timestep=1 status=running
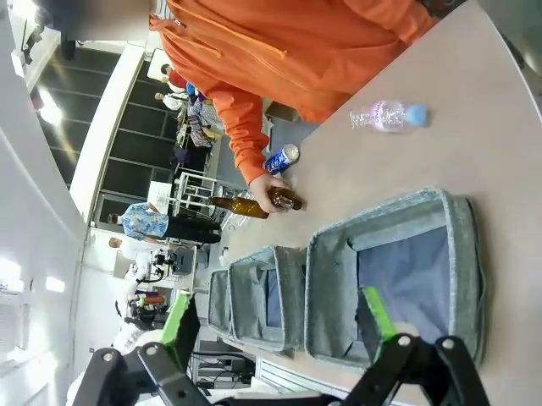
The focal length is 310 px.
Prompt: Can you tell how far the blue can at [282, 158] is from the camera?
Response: 0.83 metres

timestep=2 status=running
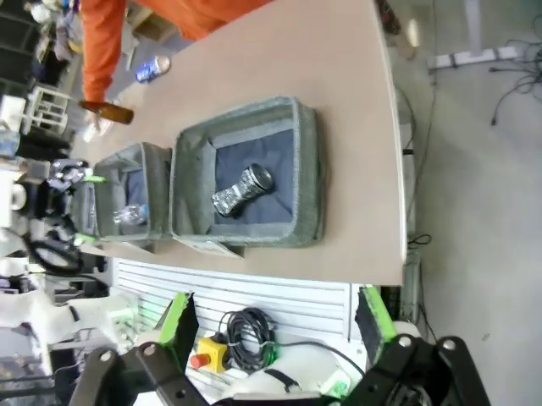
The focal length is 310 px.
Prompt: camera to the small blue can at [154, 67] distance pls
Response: 0.77 metres

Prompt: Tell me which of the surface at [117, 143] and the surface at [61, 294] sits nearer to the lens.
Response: the surface at [117, 143]

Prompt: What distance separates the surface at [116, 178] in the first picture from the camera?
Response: 5.85 metres

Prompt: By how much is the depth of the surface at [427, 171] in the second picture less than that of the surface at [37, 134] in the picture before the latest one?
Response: 1.37 metres

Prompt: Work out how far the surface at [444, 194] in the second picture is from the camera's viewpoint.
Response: 1.13 metres

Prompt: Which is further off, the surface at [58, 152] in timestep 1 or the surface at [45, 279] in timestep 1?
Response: the surface at [58, 152] in timestep 1

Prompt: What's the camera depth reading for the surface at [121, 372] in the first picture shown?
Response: 0.09 metres

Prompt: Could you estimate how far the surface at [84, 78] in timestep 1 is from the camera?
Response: 5.35 metres

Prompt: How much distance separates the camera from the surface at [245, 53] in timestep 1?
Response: 0.56 metres

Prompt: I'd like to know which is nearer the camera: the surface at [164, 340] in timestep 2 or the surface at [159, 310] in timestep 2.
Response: the surface at [164, 340] in timestep 2

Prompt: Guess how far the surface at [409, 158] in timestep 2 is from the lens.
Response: 1.19 metres

